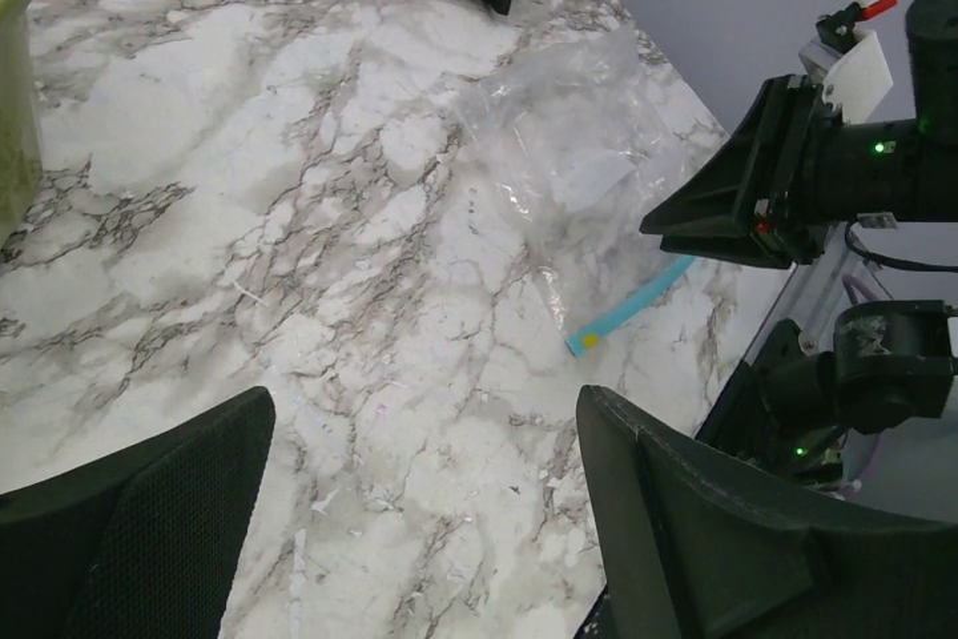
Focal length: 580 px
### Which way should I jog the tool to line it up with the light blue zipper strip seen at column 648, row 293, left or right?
Right, judging by the image.

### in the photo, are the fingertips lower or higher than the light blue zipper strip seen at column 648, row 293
In the photo, the fingertips appear lower than the light blue zipper strip seen at column 648, row 293.

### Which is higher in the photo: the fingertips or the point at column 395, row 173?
In the photo, the point at column 395, row 173 appears higher than the fingertips.

